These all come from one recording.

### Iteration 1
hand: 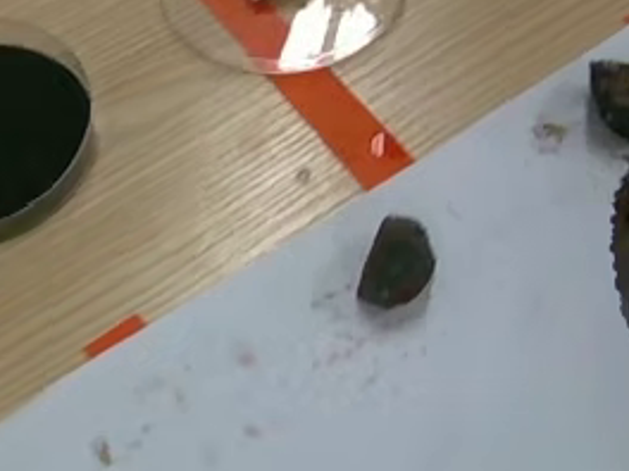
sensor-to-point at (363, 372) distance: 10.8 inches

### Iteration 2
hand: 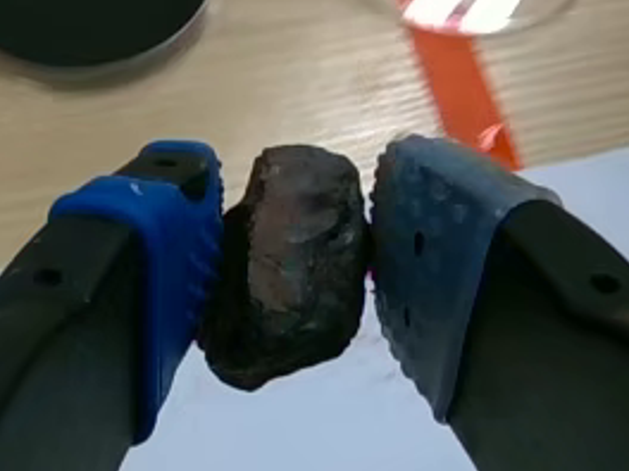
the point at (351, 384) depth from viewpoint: 9.9 inches
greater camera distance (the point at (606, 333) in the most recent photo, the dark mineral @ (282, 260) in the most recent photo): the dark mineral @ (282, 260) in the most recent photo
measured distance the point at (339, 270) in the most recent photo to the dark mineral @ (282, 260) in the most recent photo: 0.4 inches
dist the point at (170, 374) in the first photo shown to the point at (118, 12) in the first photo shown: 5.6 inches
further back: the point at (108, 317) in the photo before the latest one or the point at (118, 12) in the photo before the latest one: the point at (118, 12) in the photo before the latest one
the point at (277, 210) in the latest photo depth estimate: 5.4 inches
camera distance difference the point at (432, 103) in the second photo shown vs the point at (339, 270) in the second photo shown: 5.8 inches
